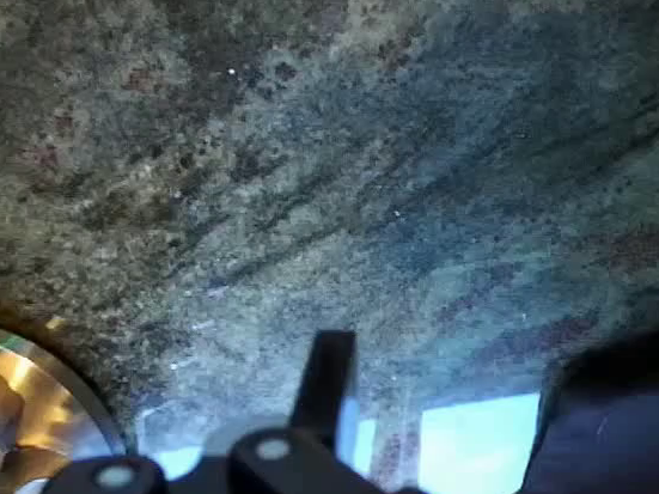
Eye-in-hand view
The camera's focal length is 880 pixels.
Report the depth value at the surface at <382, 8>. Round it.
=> Close to 45cm.
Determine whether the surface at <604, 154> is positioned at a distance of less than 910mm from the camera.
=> yes
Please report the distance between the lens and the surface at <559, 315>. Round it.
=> 51cm.
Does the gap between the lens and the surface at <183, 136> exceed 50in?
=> no
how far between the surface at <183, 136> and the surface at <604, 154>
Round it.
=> roughly 23cm
